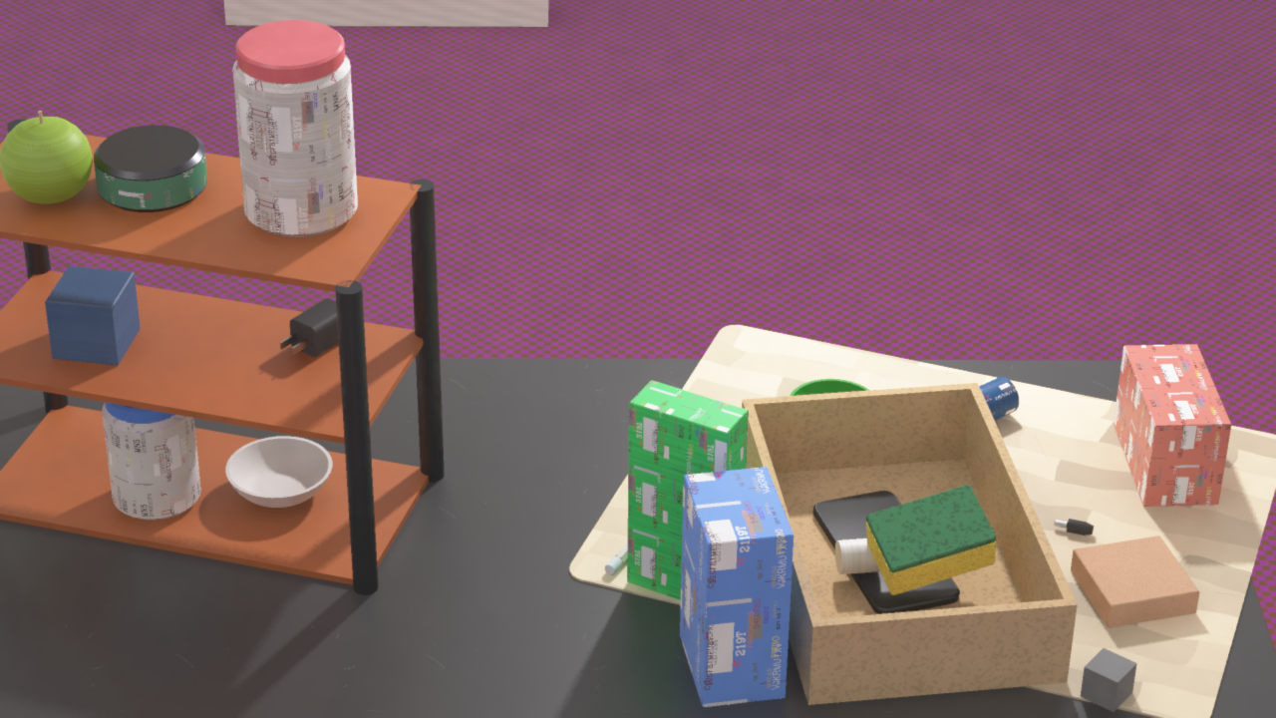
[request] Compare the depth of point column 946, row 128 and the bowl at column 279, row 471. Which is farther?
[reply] Point column 946, row 128
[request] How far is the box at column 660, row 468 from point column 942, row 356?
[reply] 6.4ft
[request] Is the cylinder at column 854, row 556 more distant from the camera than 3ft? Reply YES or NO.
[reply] YES
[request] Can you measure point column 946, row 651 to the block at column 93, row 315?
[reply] 2.3ft
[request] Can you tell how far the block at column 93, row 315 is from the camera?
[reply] 6.8ft
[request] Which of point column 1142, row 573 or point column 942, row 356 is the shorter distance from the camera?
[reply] Point column 1142, row 573
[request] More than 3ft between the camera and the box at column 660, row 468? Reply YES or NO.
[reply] YES
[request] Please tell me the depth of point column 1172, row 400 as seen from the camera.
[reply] 7.2ft
